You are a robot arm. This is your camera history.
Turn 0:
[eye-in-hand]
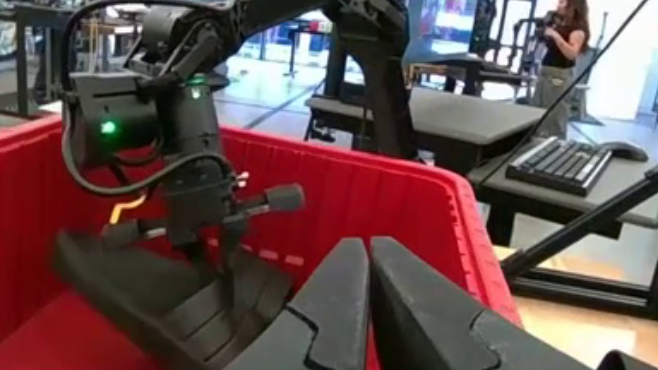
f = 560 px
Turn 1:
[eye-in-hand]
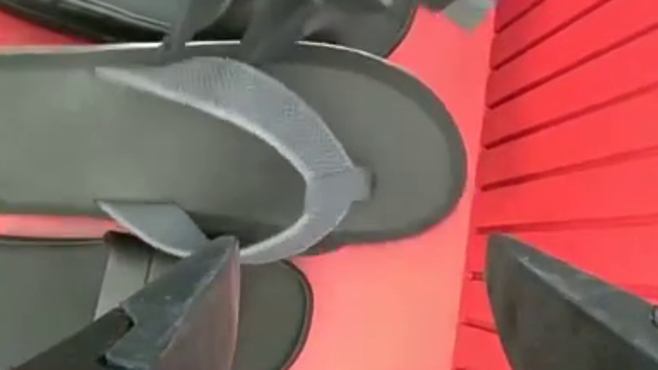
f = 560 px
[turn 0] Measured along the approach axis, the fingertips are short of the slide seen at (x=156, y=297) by 30.5 centimetres.
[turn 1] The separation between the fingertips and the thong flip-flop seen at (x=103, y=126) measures 20.8 centimetres.
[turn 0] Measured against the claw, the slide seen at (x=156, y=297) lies left.
